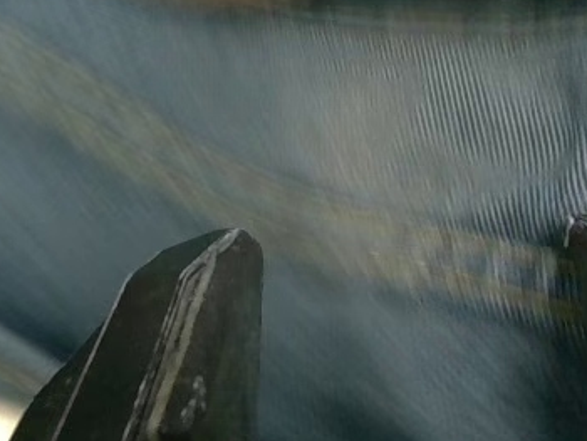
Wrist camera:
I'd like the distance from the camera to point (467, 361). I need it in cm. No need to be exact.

10 cm.

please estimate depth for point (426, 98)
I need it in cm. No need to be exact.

12 cm.

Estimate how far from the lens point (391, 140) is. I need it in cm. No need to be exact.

12 cm.

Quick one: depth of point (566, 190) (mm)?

102 mm.

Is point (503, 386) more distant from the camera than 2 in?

Yes.

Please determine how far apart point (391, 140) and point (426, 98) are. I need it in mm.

10 mm.

